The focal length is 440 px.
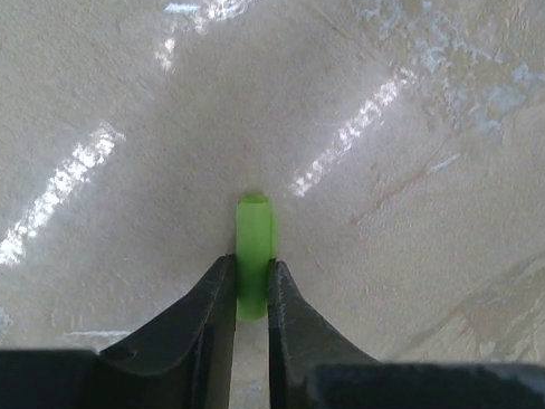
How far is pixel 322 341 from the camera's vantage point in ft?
0.256

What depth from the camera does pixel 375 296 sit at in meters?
0.163

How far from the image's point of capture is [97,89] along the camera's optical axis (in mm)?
130

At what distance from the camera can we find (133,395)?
43 mm

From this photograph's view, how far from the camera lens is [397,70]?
0.137 metres

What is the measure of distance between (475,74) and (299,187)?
68mm

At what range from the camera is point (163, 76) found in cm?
13.1

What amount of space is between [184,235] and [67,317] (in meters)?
0.052

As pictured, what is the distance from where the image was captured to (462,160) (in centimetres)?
14.9

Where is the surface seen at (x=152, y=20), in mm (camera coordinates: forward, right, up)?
(126, -35, 54)

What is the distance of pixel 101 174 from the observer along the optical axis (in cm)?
13.8

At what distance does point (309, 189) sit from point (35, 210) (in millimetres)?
90

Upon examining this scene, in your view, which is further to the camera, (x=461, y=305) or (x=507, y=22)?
(x=461, y=305)

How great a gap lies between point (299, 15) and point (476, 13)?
56 mm

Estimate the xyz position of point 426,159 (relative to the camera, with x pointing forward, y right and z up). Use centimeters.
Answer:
(14.8, 5.2, 1.5)

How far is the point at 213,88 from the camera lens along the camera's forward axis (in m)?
0.133

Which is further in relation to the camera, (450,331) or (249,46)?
(450,331)

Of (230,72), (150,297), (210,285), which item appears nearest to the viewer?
(210,285)

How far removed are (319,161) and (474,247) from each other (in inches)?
2.69

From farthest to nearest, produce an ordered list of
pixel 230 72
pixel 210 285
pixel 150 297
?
pixel 150 297
pixel 230 72
pixel 210 285

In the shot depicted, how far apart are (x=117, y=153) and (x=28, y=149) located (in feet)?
0.088

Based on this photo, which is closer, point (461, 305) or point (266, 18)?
point (266, 18)

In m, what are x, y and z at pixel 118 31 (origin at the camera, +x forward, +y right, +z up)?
(0.126, -0.045, 0.050)
